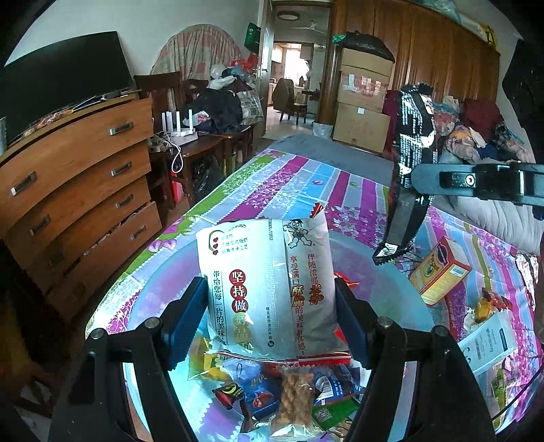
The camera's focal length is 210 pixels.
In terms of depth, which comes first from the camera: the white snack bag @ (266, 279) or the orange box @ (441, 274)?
white snack bag

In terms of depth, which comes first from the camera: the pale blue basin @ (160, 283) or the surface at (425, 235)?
pale blue basin @ (160, 283)

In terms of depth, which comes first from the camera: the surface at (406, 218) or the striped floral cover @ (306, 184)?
surface at (406, 218)

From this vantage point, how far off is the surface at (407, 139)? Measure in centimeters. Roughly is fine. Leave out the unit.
10

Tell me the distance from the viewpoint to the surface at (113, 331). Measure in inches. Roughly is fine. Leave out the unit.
9

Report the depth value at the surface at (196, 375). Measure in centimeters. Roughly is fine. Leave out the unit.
20

